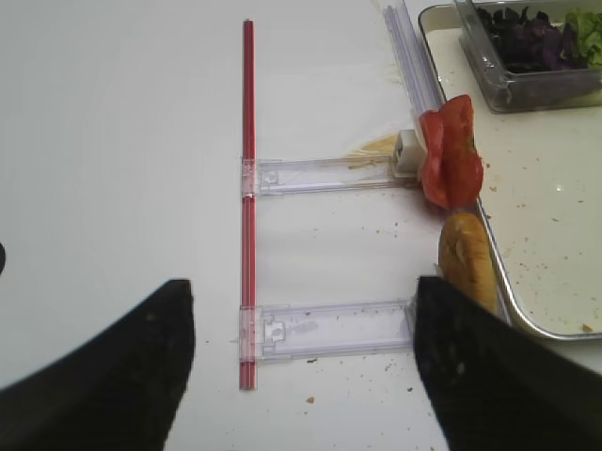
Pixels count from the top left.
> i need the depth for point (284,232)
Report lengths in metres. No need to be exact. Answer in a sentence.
The estimated depth of point (284,232) from the camera is 0.38 m.
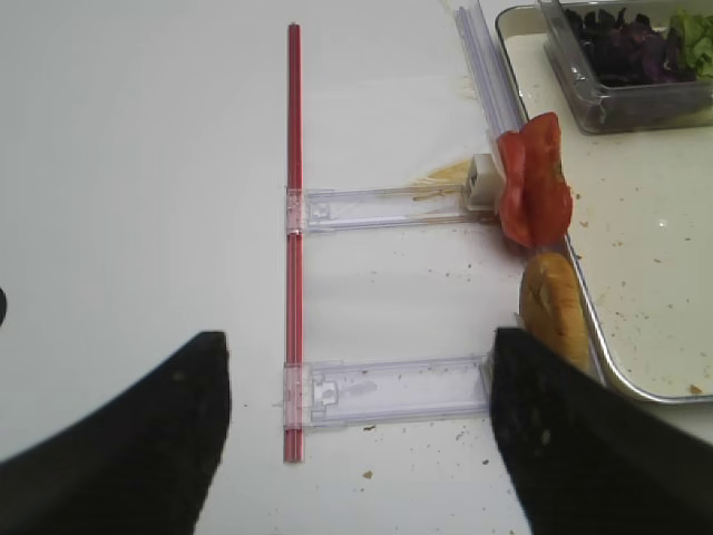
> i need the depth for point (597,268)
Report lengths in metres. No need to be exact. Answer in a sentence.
The estimated depth of point (597,268) from the camera is 0.37 m.
